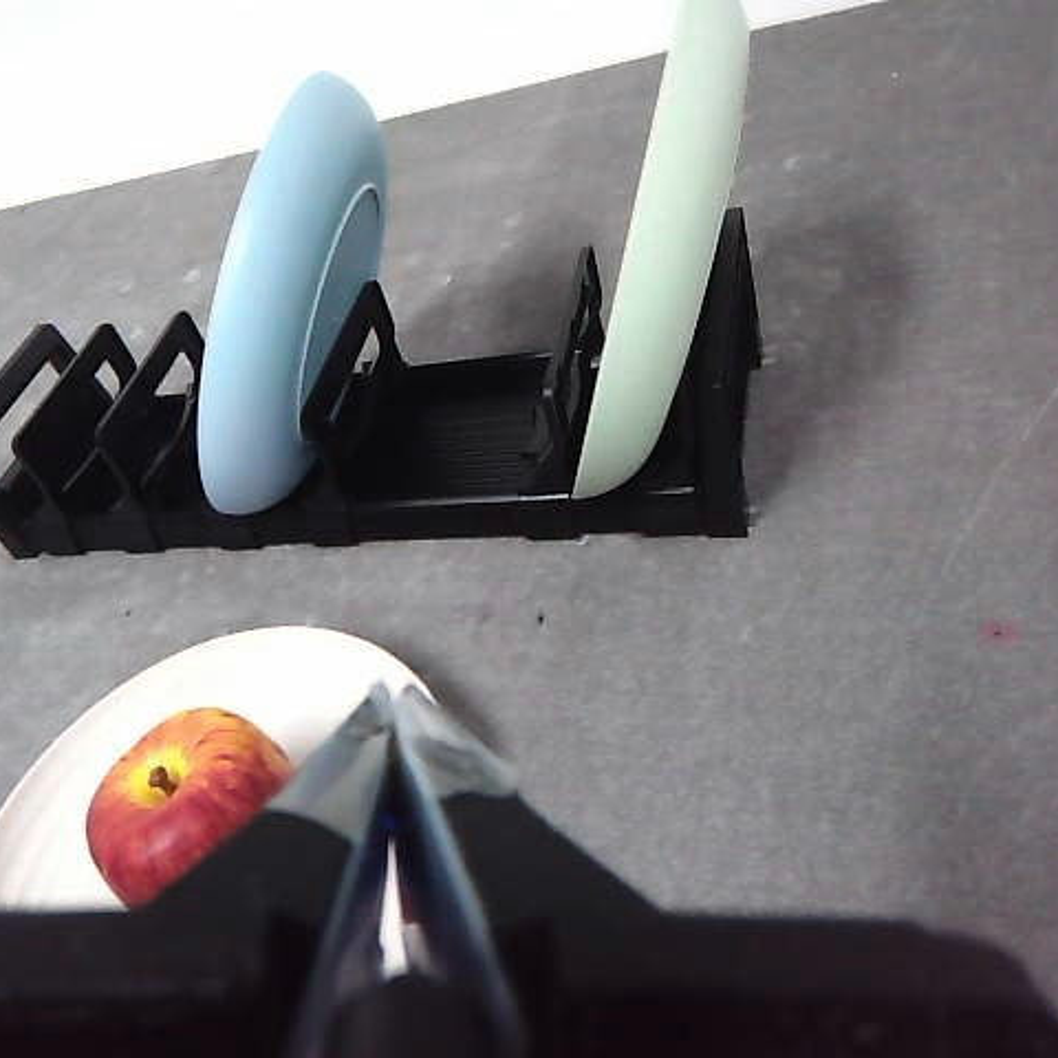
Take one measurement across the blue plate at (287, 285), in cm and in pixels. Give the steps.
Physical span ≈ 18.5 cm
Edges: (225, 514), (353, 88)
Apparent span = sqrt((353 - 225)^2 + (514 - 88)^2) = 445 px
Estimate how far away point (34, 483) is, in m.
0.552
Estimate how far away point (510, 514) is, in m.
0.434
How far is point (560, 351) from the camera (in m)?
0.413
